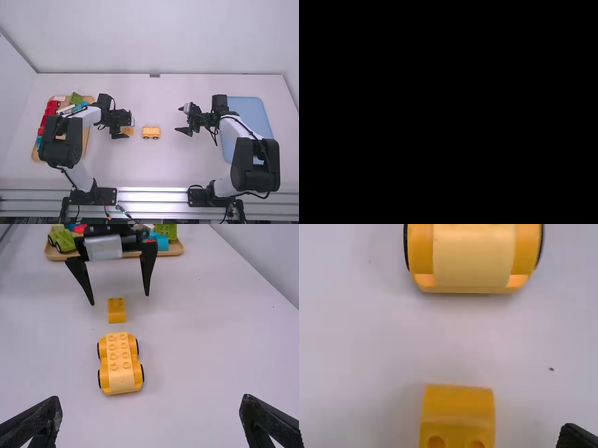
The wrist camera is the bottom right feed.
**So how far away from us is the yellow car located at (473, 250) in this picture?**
The scene depth at the yellow car located at (473, 250) is 107 mm.

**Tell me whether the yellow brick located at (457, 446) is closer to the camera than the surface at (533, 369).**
Yes.

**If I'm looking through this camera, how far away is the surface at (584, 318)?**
From the viewpoint of this photo, the surface at (584, 318) is 136 mm away.

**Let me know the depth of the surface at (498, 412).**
The depth of the surface at (498, 412) is 129 mm.

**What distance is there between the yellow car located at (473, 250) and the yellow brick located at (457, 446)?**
distance from the yellow car located at (473, 250) to the yellow brick located at (457, 446) is roughly 79 mm

